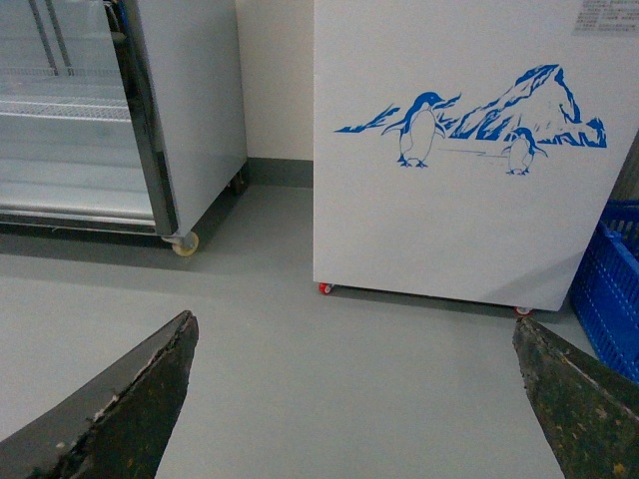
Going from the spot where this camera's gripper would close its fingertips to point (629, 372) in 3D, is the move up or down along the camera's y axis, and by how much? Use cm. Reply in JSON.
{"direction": "down", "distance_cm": 19.7}

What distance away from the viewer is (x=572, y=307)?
84.8 centimetres

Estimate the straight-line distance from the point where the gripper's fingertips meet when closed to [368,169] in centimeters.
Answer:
63.2

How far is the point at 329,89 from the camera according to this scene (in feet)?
2.145

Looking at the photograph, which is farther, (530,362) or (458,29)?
(458,29)

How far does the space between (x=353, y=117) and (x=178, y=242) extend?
2.111 feet

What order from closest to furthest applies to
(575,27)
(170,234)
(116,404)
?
(116,404) → (575,27) → (170,234)

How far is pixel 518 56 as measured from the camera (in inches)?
22.90

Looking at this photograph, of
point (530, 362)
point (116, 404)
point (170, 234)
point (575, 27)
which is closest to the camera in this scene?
point (116, 404)

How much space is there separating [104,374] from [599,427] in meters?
0.093

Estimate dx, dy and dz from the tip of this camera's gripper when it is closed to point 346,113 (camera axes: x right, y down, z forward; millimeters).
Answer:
(38, -243, 567)

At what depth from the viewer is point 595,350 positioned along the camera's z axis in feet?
2.476

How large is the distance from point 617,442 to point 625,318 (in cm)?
79.0

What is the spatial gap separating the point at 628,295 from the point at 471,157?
0.374 m

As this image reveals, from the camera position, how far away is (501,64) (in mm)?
590

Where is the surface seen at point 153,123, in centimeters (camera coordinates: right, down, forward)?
(-32.7, -24.1, 78.2)

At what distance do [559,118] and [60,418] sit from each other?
0.713 metres

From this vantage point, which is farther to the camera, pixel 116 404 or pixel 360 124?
pixel 360 124

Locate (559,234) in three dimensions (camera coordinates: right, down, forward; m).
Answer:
(0.424, -0.020, 0.698)

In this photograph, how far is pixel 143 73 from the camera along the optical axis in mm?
730

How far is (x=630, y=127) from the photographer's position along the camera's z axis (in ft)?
1.931

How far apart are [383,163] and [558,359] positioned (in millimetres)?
641

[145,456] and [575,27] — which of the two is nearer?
[145,456]

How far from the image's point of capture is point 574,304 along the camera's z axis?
32.05 inches

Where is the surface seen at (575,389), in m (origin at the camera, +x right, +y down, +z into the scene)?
(0.051, 0.029, 0.078)

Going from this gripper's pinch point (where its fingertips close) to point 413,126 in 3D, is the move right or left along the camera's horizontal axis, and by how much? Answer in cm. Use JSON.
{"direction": "right", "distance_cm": 14.7}

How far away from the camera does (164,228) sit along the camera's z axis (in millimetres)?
898
